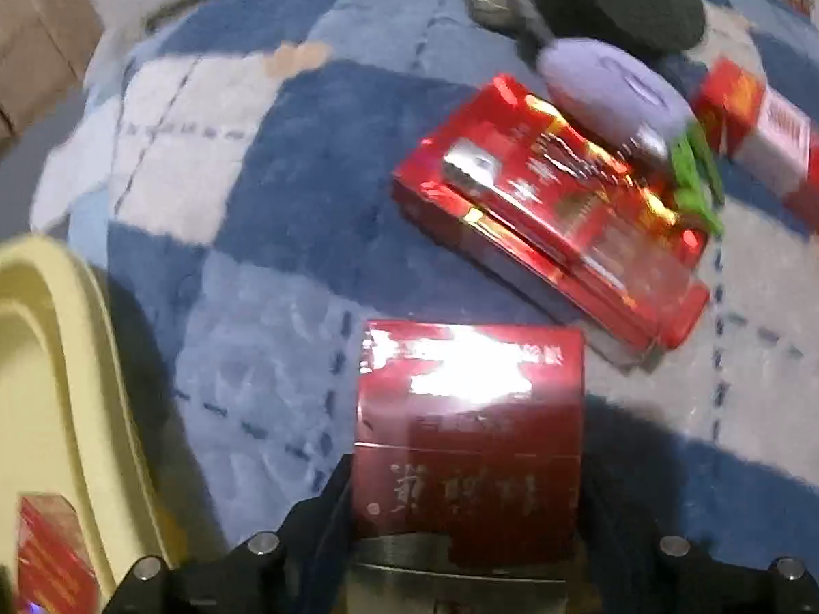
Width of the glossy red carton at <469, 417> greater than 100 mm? No.
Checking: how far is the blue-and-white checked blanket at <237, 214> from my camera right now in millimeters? 131
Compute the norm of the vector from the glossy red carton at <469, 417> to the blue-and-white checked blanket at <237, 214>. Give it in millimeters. 113
